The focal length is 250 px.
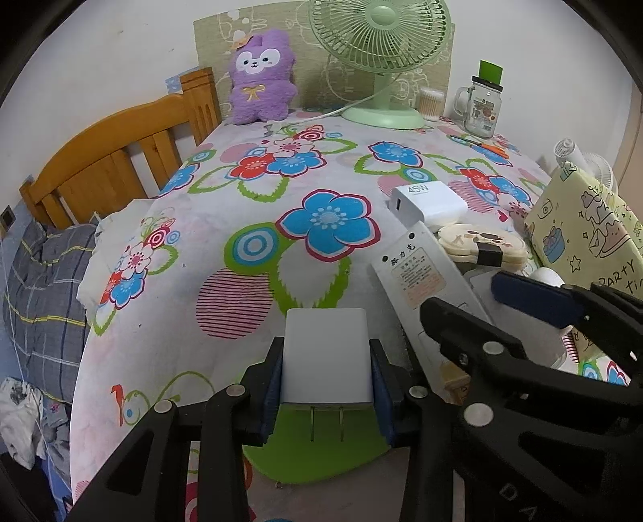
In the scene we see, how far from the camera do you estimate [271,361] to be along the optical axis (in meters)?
0.095

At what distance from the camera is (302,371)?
0.318ft

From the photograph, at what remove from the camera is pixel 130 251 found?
19.3 cm

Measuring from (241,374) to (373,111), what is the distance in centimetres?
46.4

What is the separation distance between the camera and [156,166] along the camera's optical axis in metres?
0.499

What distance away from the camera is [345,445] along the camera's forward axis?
0.100 metres

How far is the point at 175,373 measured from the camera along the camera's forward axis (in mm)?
126

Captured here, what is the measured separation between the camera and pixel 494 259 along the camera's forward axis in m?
0.133

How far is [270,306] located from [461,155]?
364mm

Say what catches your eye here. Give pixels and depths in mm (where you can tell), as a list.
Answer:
- long white remote (418, 277): 133 mm
- purple plush (261, 86): 347 mm
- green fan (382, 52)
- flowered cloth (257, 225): 205 mm
- cream round case (478, 243): 147 mm
- white plug (324, 353): 101 mm

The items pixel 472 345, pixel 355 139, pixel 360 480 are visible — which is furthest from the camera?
pixel 355 139

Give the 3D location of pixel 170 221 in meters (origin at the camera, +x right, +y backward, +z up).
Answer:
(-0.160, -0.218, 0.062)

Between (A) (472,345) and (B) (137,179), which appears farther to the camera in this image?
(B) (137,179)

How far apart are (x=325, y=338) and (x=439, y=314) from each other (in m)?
0.050

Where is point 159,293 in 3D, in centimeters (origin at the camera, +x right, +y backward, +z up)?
(-12.9, -16.3, -1.0)

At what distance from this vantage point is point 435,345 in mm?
114

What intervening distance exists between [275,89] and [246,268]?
395 mm

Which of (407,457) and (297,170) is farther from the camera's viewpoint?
(297,170)
